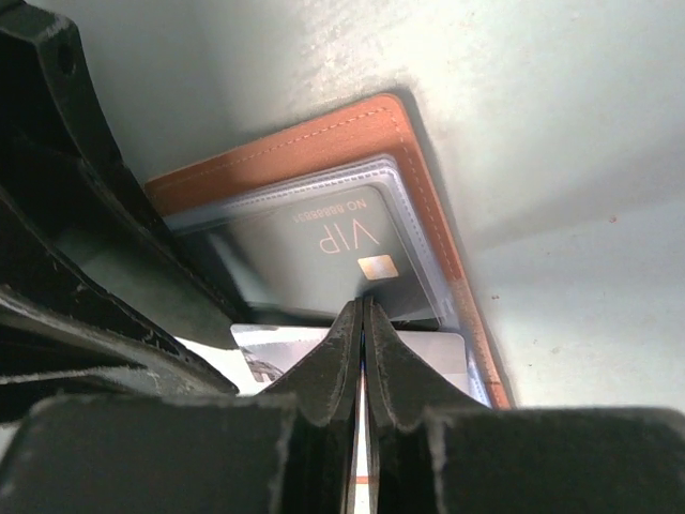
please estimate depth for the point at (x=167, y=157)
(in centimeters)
About 16.3 cm.
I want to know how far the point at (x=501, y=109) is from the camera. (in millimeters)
About 112 mm.
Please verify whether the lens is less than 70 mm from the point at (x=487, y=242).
No.
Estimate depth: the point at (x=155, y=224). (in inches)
About 6.3 in.
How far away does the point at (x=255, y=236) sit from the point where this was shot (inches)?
About 6.1 in.
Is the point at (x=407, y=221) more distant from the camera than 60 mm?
Yes.
